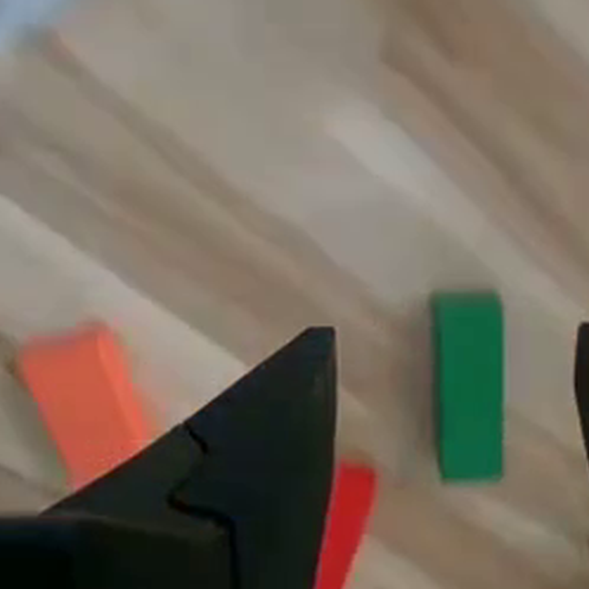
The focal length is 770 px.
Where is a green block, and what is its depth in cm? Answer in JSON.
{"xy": [464, 313], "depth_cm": 28.1}
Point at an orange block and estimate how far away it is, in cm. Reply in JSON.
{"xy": [76, 377], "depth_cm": 26.6}
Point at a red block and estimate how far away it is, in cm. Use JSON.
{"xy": [356, 483], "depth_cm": 30.4}
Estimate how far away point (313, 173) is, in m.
0.270
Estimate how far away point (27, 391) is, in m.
0.284
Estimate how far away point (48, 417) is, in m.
0.270
